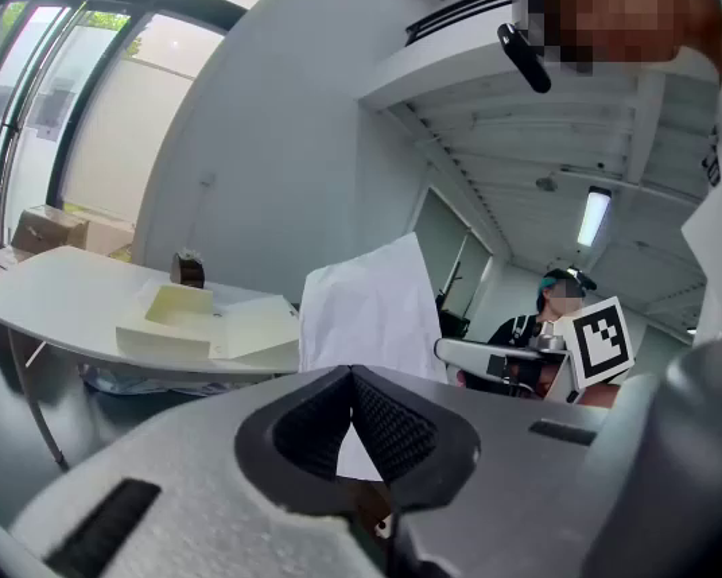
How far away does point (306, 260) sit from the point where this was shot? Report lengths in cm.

That's 168.0 centimeters.

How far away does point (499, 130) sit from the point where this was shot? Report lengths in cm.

That's 134.0 centimeters.

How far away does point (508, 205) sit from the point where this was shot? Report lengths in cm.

That's 256.5 centimeters.

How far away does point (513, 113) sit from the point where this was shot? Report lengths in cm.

That's 108.2 centimeters.

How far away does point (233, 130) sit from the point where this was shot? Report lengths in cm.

That's 96.1 centimeters.

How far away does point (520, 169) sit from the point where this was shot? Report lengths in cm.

That's 169.7 centimeters.

